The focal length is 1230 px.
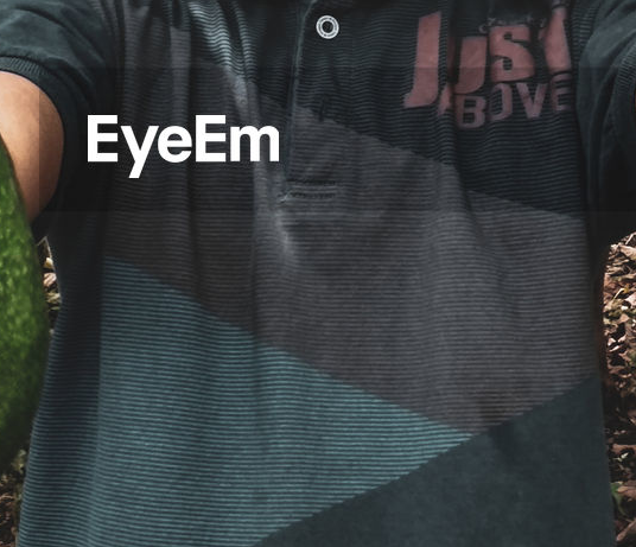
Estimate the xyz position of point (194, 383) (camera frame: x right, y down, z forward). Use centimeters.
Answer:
(-14, 13, 143)

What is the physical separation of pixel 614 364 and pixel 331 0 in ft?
7.86

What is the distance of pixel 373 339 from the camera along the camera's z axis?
56.3 inches

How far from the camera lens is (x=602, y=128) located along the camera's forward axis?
1.44m

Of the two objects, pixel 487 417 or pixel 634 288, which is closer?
pixel 487 417

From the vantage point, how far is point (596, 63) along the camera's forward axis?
1.43 metres

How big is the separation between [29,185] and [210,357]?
0.31 metres

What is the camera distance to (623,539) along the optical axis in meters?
3.08

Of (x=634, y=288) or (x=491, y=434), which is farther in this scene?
(x=634, y=288)

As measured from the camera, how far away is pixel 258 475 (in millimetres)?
1411

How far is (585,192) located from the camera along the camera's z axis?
4.99ft

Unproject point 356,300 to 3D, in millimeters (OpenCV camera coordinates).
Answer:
(44, 30, 1439)

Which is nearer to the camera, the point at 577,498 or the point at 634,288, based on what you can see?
the point at 577,498

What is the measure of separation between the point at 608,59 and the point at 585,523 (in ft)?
1.75

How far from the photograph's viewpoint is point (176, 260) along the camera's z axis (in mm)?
1462

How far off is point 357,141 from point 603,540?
1.78ft

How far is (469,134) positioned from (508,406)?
331 mm

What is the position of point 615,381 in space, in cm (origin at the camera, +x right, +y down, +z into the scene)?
(82, 29, 350)

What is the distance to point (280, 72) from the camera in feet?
5.01

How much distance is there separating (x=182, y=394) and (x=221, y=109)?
0.36m

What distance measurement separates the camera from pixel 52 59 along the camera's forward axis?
4.26 feet
